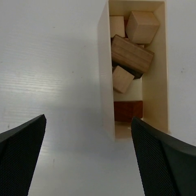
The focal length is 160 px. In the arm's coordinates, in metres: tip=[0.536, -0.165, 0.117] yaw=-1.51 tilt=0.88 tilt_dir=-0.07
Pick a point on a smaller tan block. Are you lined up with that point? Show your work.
Smaller tan block: pixel (117, 25)
Spot straight below the gripper: (80, 109)
Gap right in the image ≈ 0.047 m
Gap up in the image ≈ 0.118 m
Image right, in the arm's axes = (cos(yaw), sin(yaw)) = (cos(-1.51), sin(-1.51)) = (0.061, -0.998)
Image up, in the arm's axes = (-sin(yaw), cos(yaw)) = (0.998, 0.061)
Move = gap right × image right + gap up × image up = 0.047 × (0.061, -0.998) + 0.118 × (0.998, 0.061) = (0.121, -0.040) m
New position = tip + move = (0.536, -0.165) + (0.121, -0.040) = (0.657, -0.205) m
Length of the move = √(0.121² + (-0.040)²) = 0.127 m
Lined up (within 0.02 m)? 0.127 ≥ 0.02, so no
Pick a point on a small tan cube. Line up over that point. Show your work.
Small tan cube: pixel (122, 78)
Spot straight below the gripper: (80, 109)
Gap right in the image ≈ 0.057 m
Gap up in the image ≈ 0.046 m
Image right, in the arm's axes = (cos(yaw), sin(yaw)) = (cos(-1.51), sin(-1.51)) = (0.061, -0.998)
Image up, in the arm's axes = (-sin(yaw), cos(yaw)) = (0.998, 0.061)
Move = gap right × image right + gap up × image up = 0.057 × (0.061, -0.998) + 0.046 × (0.998, 0.061) = (0.049, -0.054) m
New position = tip + move = (0.536, -0.165) + (0.049, -0.054) = (0.585, -0.219) m
Length of the move = √(0.049² + (-0.054)²) = 0.073 m
Lined up before moving (within 0.02 m)? 0.073 ≥ 0.02, so no
